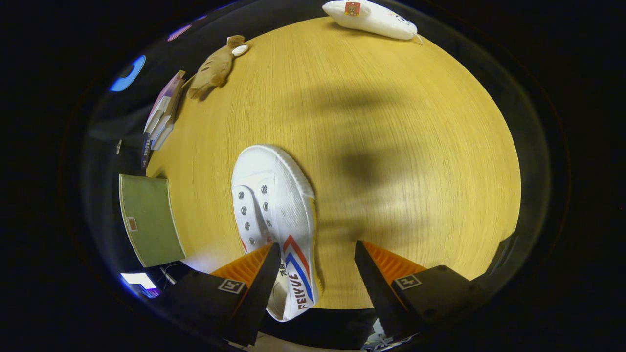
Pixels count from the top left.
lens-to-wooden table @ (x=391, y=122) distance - 6.2 in.
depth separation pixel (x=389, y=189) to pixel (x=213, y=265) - 3.9 in.
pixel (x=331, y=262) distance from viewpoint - 6.9 in.
